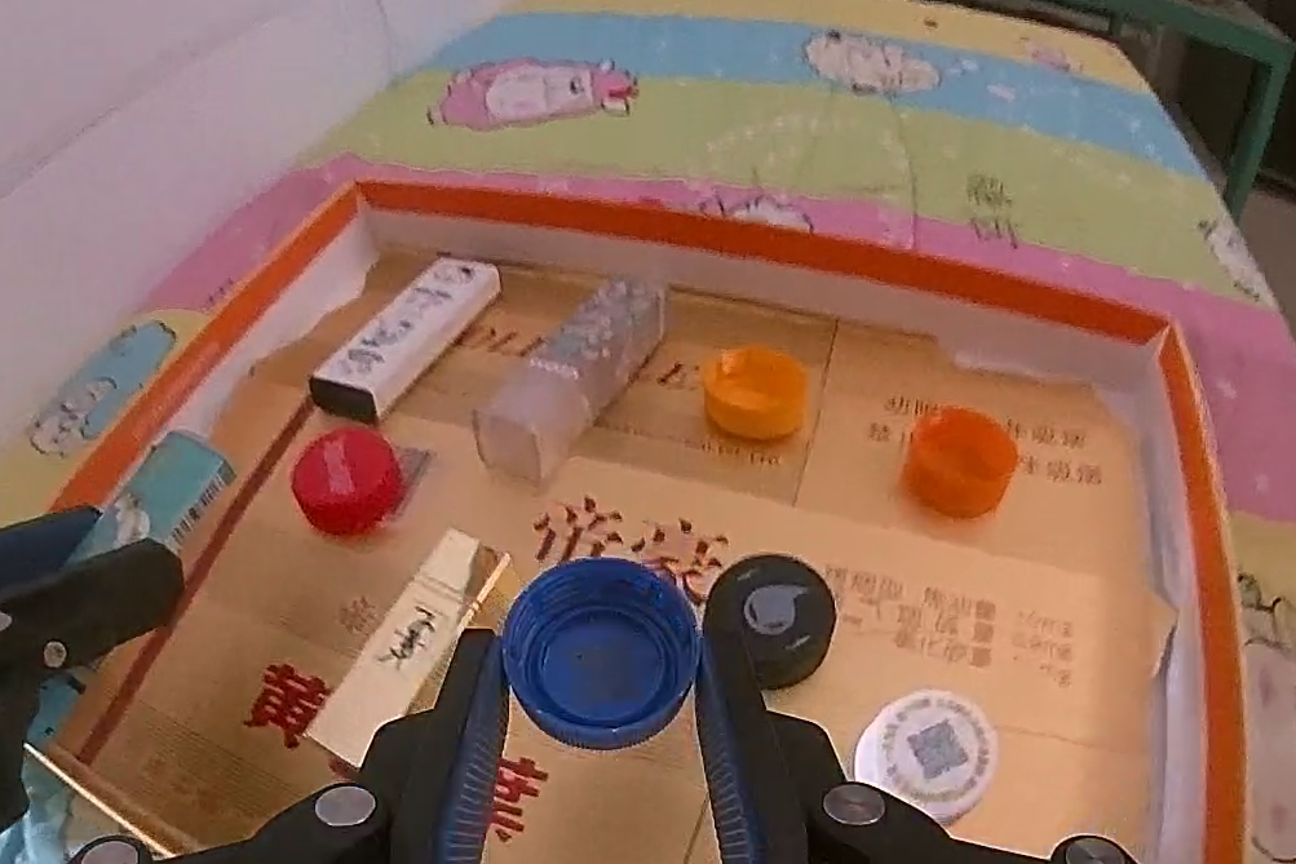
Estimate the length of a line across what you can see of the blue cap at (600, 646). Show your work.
Physical size: about 3.1 cm
Opposite edges: (579, 559), (626, 747)
Apparent size = sqrt((626 - 579)^2 + (747 - 559)^2) = 194 px
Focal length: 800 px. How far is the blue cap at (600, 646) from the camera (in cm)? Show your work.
Depth = focal length * physical size / apparent size = 800 * 3.1 / 194 = 12.8 cm
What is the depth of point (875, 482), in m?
0.21
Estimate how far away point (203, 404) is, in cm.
23.5
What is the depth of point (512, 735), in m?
0.17
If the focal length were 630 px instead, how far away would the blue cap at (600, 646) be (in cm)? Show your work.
Depth = focal length * physical size / apparent size = 630 * 3.1 / 194 = 10.1 cm
